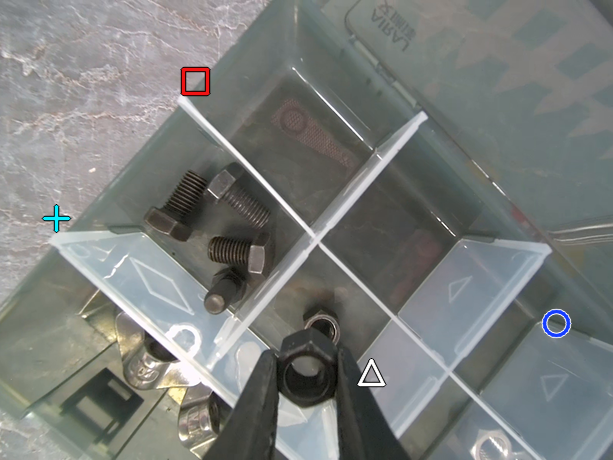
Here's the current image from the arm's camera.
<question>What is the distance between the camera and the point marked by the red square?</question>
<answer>5.9 inches</answer>
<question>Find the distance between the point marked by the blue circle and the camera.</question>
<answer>6.1 inches</answer>
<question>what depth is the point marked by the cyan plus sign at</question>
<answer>5.8 inches</answer>
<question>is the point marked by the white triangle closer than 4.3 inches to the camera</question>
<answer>no</answer>
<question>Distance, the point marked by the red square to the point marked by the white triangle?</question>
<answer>7.2 inches</answer>
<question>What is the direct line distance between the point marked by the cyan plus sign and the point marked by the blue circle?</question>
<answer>11.7 inches</answer>
